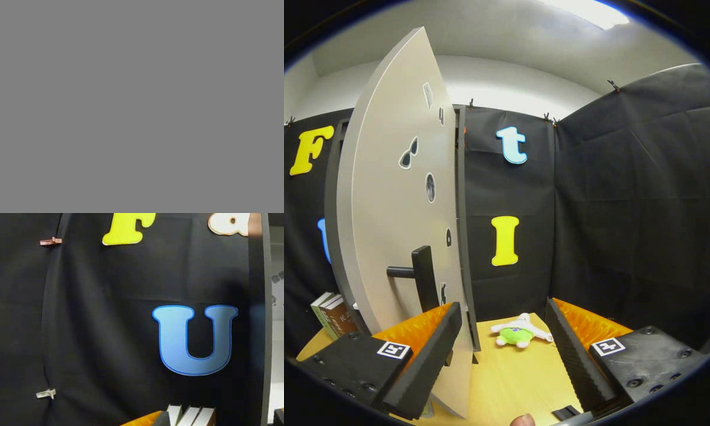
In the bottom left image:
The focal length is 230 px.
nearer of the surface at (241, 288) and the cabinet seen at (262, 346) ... The cabinet seen at (262, 346)
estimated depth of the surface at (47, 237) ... 87.4 cm
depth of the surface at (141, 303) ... 87.1 cm
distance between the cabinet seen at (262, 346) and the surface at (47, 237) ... 95.9 cm
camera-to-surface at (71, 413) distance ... 87.3 cm
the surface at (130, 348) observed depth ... 86.9 cm
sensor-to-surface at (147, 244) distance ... 87.2 cm
